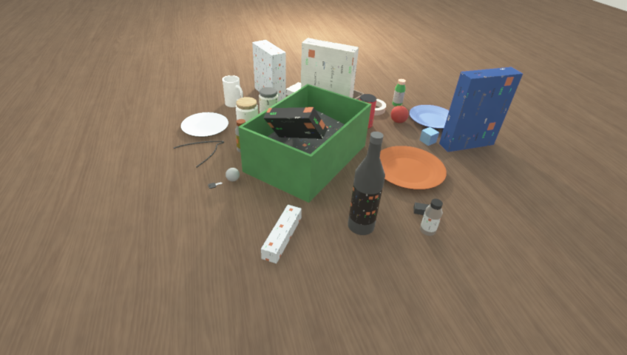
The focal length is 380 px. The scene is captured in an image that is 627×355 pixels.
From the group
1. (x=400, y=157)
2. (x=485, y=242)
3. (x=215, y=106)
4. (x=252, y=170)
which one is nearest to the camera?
(x=485, y=242)

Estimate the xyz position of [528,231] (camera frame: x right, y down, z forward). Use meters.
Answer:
(0.616, 0.154, 1.078)

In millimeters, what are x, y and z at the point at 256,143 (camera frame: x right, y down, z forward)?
(-168, -100, 1120)

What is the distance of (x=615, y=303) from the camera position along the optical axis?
0.900m

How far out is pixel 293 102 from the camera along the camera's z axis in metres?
1.329

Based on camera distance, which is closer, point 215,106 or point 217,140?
point 217,140

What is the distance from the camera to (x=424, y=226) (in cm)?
103.9

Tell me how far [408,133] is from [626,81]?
1407 mm

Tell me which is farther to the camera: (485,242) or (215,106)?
(215,106)

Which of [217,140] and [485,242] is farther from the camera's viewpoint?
[217,140]

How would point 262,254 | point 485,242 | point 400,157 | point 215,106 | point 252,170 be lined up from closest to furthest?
point 262,254 → point 485,242 → point 252,170 → point 400,157 → point 215,106

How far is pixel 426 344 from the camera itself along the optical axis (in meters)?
0.800

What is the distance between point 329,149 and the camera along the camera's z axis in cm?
111.2

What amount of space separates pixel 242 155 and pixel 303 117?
0.835 feet

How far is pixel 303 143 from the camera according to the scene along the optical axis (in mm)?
1217

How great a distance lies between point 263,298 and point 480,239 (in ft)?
2.022

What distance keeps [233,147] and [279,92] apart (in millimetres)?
390

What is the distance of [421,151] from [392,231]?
0.410m

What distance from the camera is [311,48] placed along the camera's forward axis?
1341mm

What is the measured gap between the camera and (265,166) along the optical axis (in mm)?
1153

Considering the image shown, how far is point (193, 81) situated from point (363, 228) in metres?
1.155

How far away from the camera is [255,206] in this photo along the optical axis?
1106 millimetres

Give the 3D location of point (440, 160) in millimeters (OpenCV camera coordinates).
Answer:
(437, -57, 1296)
